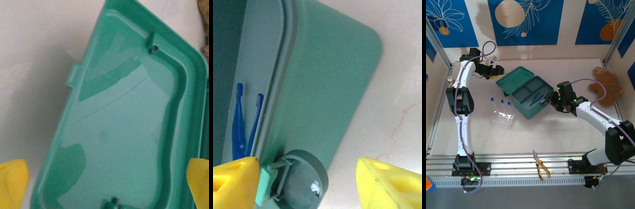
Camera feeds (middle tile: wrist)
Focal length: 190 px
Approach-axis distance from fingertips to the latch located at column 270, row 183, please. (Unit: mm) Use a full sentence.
Looking down the gripper's axis, the fingertips are behind the latch located at column 270, row 183 by 8 mm.

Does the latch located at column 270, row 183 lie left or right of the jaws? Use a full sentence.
With the gripper as reference, the latch located at column 270, row 183 sits to the left.

